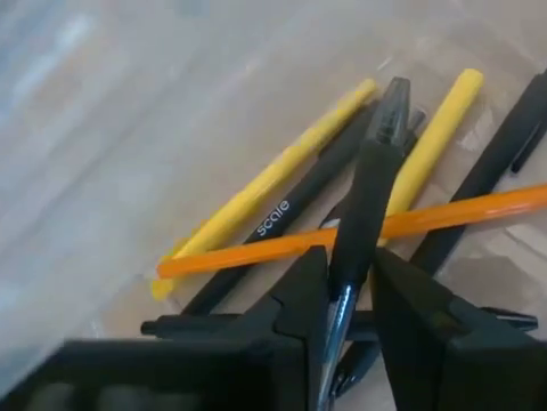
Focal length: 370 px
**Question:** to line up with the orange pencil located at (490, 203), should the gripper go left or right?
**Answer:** right

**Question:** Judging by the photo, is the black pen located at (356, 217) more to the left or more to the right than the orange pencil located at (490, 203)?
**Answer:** left

